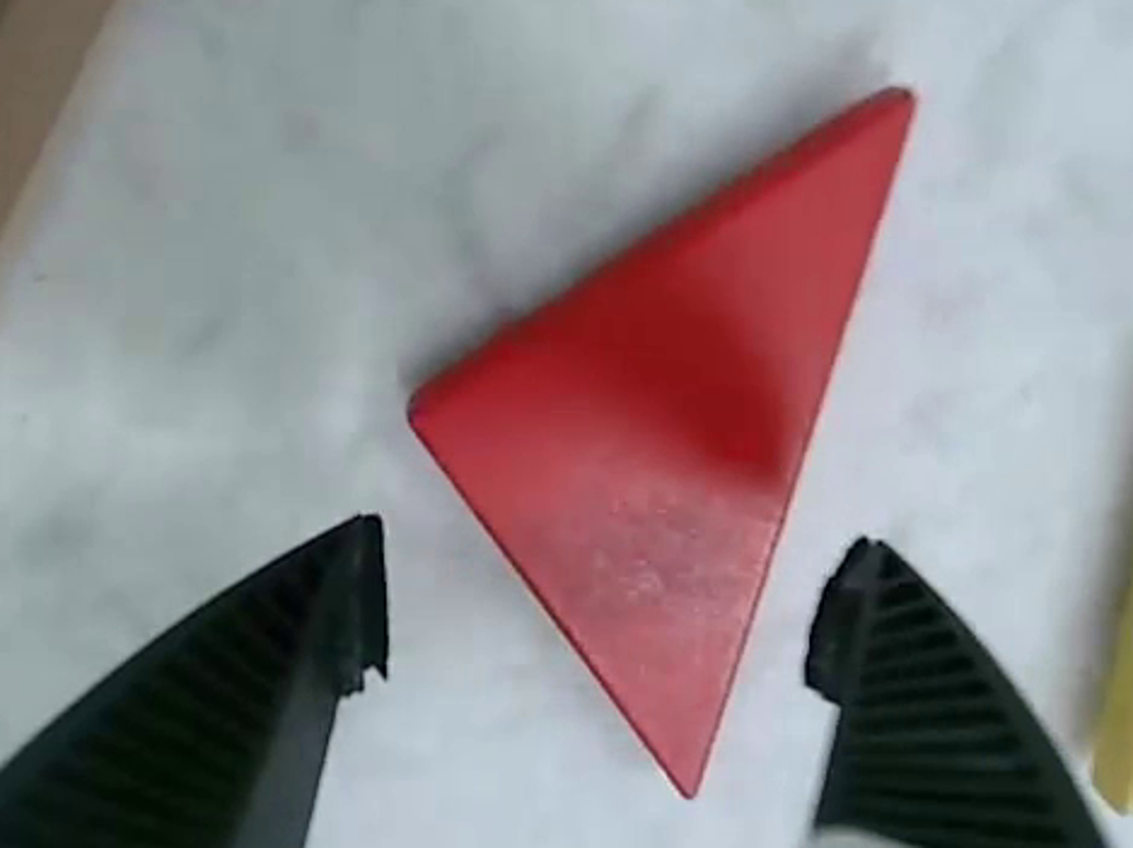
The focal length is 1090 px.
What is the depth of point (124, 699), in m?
0.10
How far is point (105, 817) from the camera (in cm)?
8.4
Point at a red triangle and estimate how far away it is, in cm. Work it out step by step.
Location: (665, 469)
Opposite edges: (484, 343), (809, 447)
Span in the image = sqrt((809 - 484)**2 + (447 - 343)**2) = 341 px
True span ~ 4.6 cm
Distance = focal length * true span / span in the image = 1090 * 4.6 / 341 = 14.7 cm
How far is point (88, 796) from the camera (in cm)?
8.6
